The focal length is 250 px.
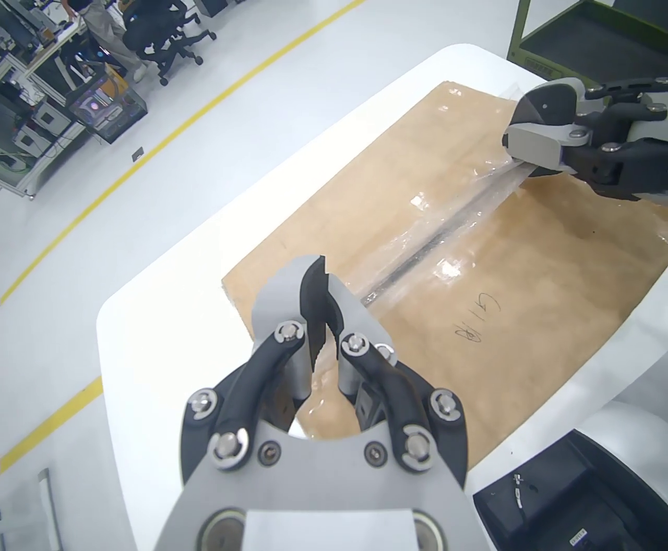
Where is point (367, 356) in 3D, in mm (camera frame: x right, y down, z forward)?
(14, 26, 82)

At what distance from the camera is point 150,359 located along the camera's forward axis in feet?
1.47

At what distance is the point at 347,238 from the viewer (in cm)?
21.3

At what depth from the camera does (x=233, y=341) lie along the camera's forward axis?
1.338 feet

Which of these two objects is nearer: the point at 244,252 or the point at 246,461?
the point at 246,461

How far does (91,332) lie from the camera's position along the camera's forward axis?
1412 millimetres

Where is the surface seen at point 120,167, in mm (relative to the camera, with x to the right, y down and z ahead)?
(-1647, -886, 1922)

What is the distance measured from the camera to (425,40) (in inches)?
53.41

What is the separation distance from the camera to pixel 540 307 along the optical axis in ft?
0.51

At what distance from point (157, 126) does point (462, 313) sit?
8.567ft

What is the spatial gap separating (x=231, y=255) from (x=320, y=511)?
0.46 m

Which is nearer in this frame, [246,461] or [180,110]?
[246,461]

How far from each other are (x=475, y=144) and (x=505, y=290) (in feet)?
0.42

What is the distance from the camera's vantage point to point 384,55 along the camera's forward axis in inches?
55.76

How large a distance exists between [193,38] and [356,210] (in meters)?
3.05

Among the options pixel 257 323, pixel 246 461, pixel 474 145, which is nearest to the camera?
pixel 246 461

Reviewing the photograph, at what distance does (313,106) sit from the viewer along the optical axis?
1.45 metres

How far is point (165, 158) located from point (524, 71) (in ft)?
6.79

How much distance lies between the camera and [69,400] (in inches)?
50.86

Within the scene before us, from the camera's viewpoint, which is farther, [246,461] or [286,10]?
[286,10]

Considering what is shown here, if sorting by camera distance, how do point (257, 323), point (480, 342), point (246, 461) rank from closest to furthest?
point (246, 461)
point (257, 323)
point (480, 342)

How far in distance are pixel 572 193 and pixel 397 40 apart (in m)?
1.87

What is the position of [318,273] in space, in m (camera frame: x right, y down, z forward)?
(-0.002, -0.002, 0.118)
